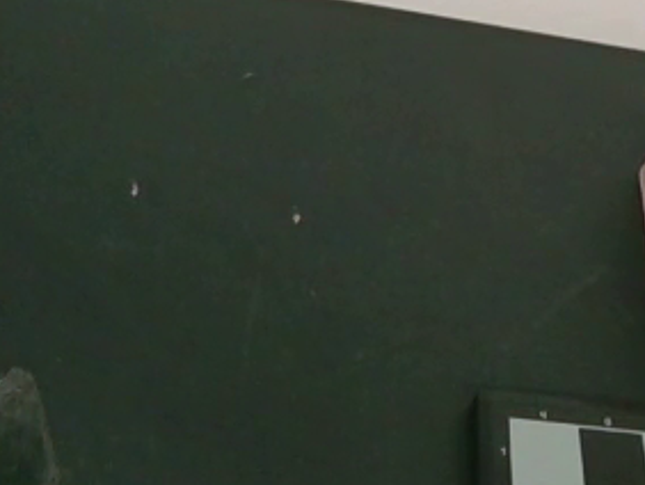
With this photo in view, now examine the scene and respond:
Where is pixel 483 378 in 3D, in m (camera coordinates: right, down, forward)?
(0.079, 0.066, 0.442)

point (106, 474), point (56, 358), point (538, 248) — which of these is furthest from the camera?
point (538, 248)

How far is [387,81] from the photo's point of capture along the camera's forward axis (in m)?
0.574

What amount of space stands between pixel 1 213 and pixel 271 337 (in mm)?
149

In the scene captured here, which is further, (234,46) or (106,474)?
(234,46)

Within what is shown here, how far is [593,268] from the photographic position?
1.620 feet

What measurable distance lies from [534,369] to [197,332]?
0.164m

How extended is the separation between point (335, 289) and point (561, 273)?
127mm

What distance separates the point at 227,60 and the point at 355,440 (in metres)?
0.263

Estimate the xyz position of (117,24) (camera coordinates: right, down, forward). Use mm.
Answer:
(-128, -138, 575)

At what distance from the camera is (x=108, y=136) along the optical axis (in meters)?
0.512

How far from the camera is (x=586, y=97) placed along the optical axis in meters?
0.592

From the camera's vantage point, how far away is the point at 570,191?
20.89 inches

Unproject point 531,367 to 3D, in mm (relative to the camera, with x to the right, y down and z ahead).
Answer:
(105, 62, 449)

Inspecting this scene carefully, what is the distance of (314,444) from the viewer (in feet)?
1.355

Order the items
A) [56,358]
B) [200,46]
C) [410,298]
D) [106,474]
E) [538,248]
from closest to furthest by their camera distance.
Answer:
[106,474]
[56,358]
[410,298]
[538,248]
[200,46]

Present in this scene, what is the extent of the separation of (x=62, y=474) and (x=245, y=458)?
2.86 inches

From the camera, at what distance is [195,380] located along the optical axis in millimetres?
426

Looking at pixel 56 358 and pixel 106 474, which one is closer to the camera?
pixel 106 474

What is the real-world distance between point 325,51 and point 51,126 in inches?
6.94

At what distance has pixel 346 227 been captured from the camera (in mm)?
492

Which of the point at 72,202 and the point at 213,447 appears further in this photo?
the point at 72,202

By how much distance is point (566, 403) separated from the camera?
0.422 meters
